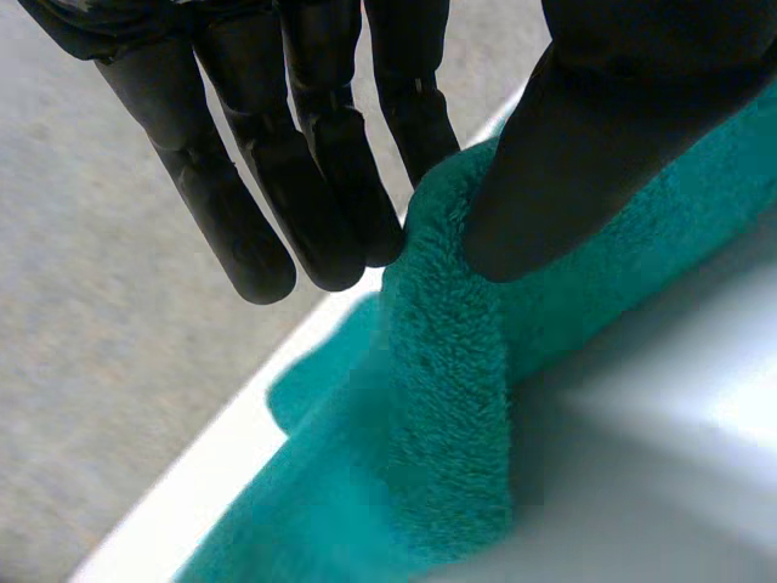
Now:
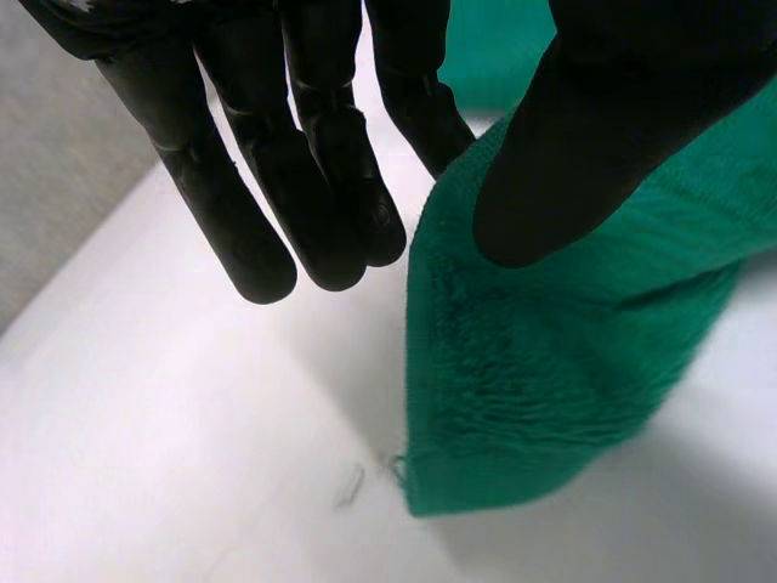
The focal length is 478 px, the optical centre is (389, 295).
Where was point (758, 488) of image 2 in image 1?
out of view
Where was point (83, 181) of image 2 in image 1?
[152, 422]
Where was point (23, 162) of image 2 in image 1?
[106, 410]
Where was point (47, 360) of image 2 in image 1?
out of view
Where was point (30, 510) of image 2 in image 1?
out of view
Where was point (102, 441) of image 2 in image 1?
out of view
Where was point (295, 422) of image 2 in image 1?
out of view
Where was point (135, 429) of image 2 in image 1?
out of view
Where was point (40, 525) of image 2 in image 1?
out of view
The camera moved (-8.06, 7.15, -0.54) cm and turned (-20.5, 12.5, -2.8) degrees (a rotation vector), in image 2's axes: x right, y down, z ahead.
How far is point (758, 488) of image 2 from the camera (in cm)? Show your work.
In image 1: out of view, so can't triangulate
Estimated depth: about 13.2 cm
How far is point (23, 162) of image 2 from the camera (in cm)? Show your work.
In image 1: (106, 410)
Lens distortion: small
With the camera's turn undone = (106, 410) rotated by (20.5, -12.5, 2.8) degrees = (-54, 222)
Disparity in x = -54 - 23 = -77 px
Pixels from centre = -54 - 389 = -443 px
Depth = (focal length * move right - pixels from centre * move ahead) / disparity = (478 * (-8.06) - (-443) * (-0.54)) / (-77) = (-3852.68 - 239.22) / (-77) = -4091.9 / (-77) = 53.1 cm
